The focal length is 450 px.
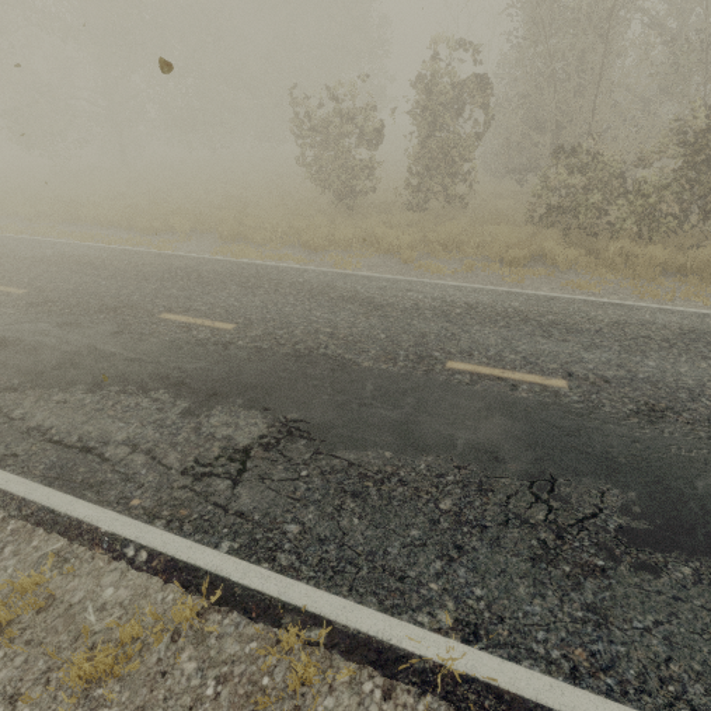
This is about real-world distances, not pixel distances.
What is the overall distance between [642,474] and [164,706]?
171 inches

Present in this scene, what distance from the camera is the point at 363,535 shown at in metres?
3.78

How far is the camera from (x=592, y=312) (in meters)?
7.77

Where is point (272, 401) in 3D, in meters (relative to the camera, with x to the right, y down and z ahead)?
(-1.01, 0.57, 5.45)

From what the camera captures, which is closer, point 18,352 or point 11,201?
point 18,352

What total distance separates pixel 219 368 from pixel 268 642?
3762 millimetres

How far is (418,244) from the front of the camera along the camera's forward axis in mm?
12507

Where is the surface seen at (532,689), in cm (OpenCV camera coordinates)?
(111, 210, 278)

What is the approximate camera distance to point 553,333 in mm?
6963

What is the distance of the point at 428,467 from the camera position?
442 centimetres

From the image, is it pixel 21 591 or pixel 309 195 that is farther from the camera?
pixel 309 195

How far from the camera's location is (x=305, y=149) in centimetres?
1547

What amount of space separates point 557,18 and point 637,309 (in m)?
12.6

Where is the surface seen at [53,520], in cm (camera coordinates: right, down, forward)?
(-277, 152, 409)

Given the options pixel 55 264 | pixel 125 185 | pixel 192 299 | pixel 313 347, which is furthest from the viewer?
pixel 125 185

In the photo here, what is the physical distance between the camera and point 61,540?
396 cm

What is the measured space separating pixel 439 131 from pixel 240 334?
9.97 meters

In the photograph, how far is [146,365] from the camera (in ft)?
20.6

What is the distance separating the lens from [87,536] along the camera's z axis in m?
3.94

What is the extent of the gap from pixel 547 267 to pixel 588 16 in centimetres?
910

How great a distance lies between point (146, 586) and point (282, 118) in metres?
31.8

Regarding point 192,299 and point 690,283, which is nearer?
point 192,299

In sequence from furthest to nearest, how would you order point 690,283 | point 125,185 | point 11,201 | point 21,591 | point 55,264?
point 125,185
point 11,201
point 55,264
point 690,283
point 21,591
